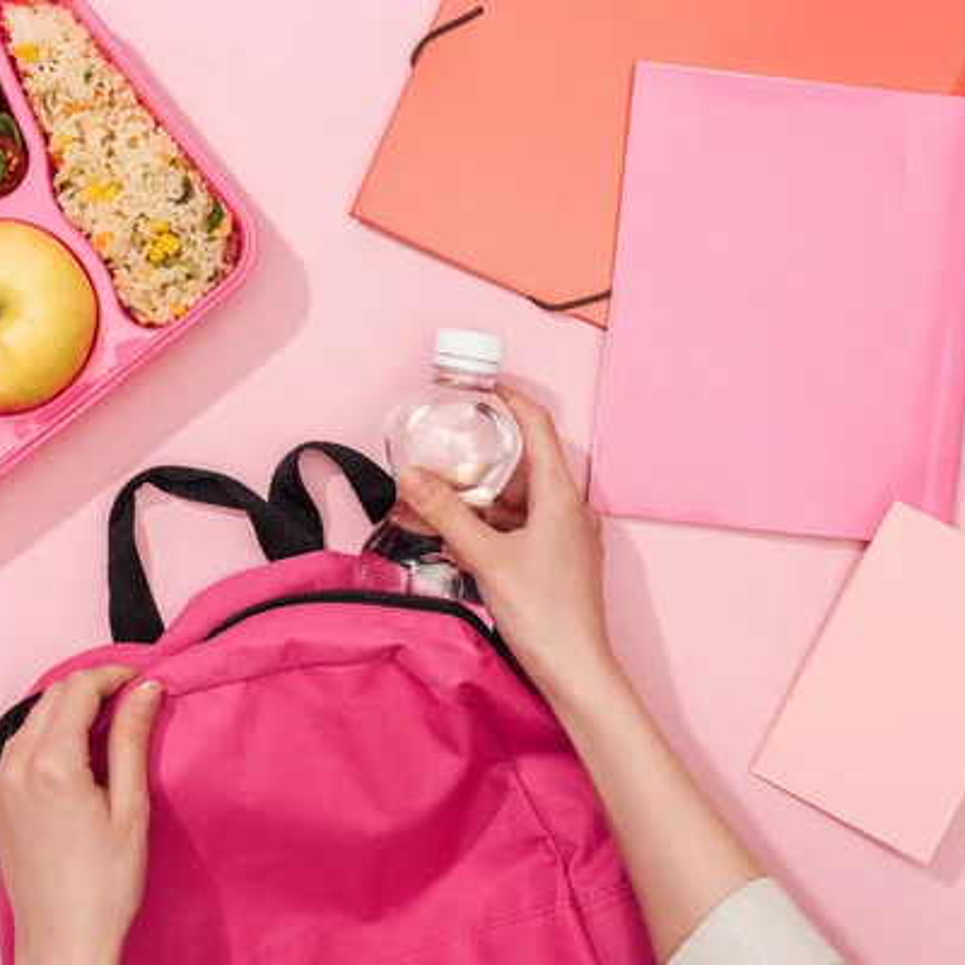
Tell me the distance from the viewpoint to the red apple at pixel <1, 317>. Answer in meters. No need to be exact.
0.63m
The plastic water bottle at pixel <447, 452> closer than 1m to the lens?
yes
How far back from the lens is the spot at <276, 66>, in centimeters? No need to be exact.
68cm
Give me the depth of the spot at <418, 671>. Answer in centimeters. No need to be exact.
60cm
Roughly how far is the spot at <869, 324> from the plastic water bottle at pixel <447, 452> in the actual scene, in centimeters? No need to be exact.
19cm
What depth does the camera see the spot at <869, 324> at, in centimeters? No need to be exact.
68cm
